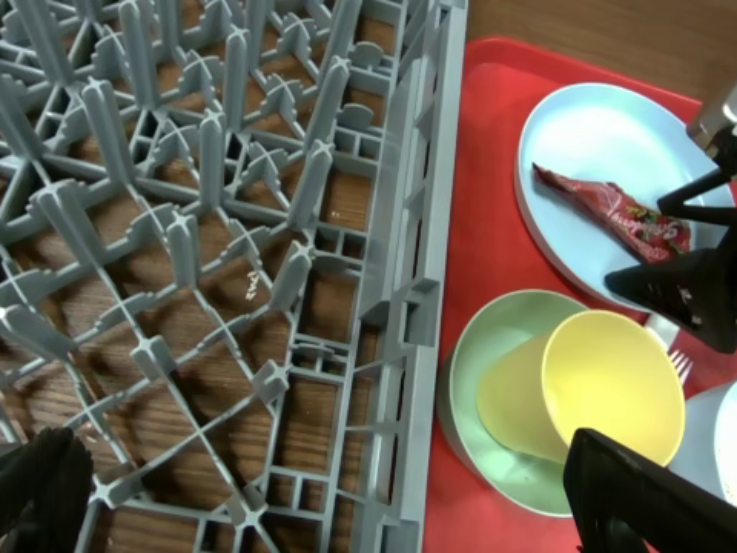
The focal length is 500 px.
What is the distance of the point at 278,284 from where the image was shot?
0.825 ft

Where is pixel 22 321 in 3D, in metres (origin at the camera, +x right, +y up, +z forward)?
(-0.131, -0.017, 0.177)

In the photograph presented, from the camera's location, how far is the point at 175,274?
253 mm

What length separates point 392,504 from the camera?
19.2cm

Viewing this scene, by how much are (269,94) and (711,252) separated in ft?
0.89

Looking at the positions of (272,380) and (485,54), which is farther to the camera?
(485,54)

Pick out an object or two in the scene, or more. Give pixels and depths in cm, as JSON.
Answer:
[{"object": "grey rack", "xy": [143, 231], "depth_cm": 26.7}, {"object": "plate", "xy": [604, 139], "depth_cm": 41.0}]

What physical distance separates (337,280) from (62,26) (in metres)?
0.23

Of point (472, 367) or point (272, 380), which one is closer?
point (272, 380)

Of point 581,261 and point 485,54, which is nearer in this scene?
point 581,261

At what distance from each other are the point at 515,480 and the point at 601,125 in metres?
0.28

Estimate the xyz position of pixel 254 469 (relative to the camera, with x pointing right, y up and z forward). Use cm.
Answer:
(-6.1, -10.2, 26.0)

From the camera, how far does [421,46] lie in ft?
1.04

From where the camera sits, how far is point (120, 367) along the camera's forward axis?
0.26 meters

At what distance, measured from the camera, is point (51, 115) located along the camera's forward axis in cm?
27.4

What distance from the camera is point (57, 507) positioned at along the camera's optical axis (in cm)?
8.1

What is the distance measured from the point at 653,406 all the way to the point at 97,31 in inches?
15.09

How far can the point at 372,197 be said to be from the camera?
0.34 meters
